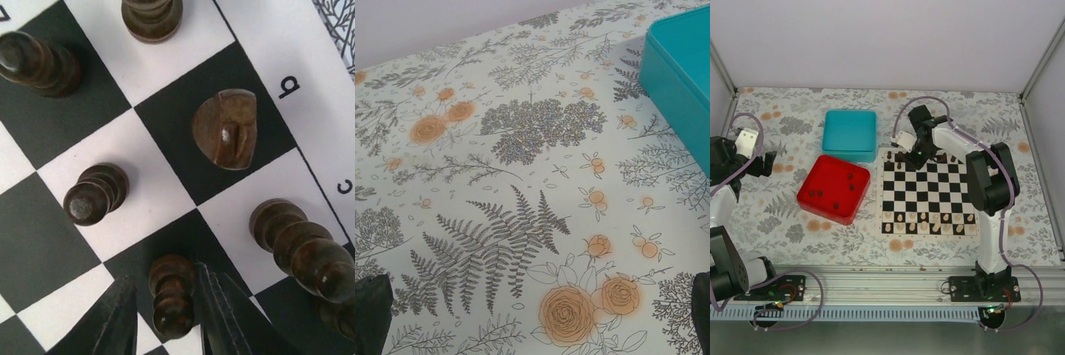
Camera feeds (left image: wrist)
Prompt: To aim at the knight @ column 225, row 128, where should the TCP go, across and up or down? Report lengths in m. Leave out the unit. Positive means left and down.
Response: [-0.010, -0.054]

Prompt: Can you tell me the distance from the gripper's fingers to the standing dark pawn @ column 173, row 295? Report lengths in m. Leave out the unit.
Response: 0.010

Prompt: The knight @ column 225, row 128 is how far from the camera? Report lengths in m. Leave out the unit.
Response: 0.062

